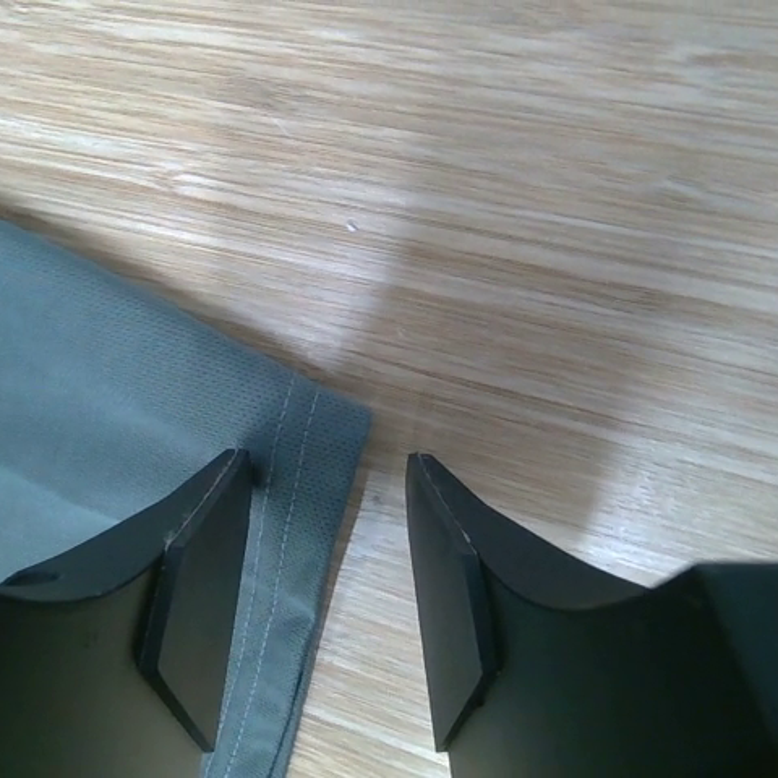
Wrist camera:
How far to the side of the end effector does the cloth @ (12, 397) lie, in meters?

left 0.087 meters

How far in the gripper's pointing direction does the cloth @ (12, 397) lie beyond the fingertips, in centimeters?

2.8 centimeters

